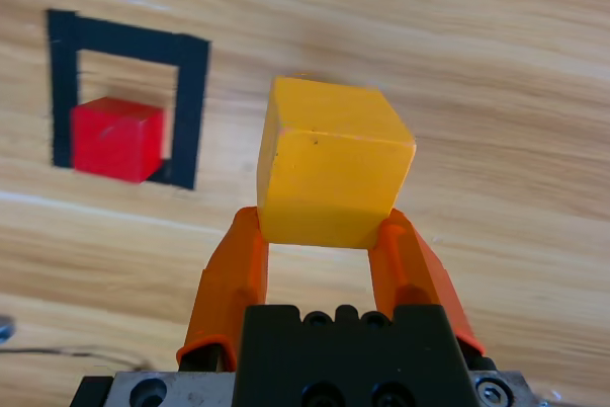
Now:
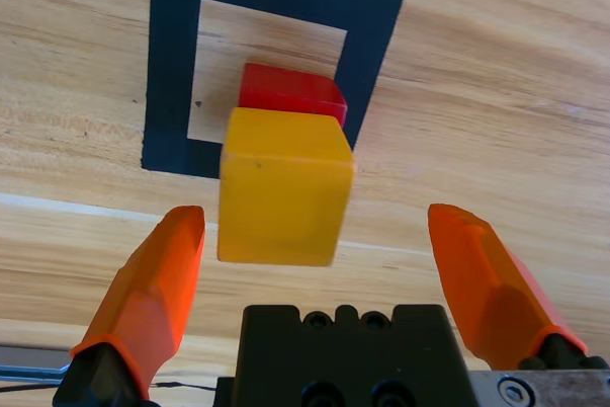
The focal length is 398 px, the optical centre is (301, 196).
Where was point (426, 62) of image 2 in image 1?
[238, 86]
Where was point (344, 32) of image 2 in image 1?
[178, 67]
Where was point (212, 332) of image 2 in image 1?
[118, 307]
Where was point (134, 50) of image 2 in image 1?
[41, 83]
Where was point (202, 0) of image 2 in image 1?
[79, 51]
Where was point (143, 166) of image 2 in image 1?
[55, 164]
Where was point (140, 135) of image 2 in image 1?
[50, 141]
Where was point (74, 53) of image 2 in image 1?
[4, 86]
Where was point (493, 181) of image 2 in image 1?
hidden
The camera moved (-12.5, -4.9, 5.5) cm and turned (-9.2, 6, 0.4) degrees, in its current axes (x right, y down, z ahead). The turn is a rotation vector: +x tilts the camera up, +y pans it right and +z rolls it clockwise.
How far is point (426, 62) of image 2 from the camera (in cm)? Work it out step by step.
Match in image 1: (238, 86)
Lens distortion: small
Corrected for the turn = (238, 86) rotated by (9.2, -6, -0.4) degrees = (188, 10)
Disparity in x = 188 − 426 = -238 px
Pixels from centre = 188 − 301 = -113 px
Depth = (focal length × move right − pixels from centre × move ahead) ÷ disparity = (398 × (-12.5) − (-113) × 5.5) ÷ (-238) = (-4975 − (-621.5)) ÷ (-238) = -4353.5 ÷ (-238) = 18.3 cm
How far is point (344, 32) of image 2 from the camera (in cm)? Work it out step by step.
Match in image 1: (178, 67)
Lens distortion: small
Corrected for the turn = (178, 67) rotated by (9.2, -6, -0.4) degrees = (119, -14)
Disparity in x = 119 − 344 = -225 px
Pixels from centre = 119 − 301 = -182 px
Depth = (focal length × move right − pixels from centre × move ahead) ÷ disparity = (398 × (-12.5) − (-182) × 5.5) ÷ (-225) = (-4975 − (-1001)) ÷ (-225) = -3974 ÷ (-225) = 17.7 cm
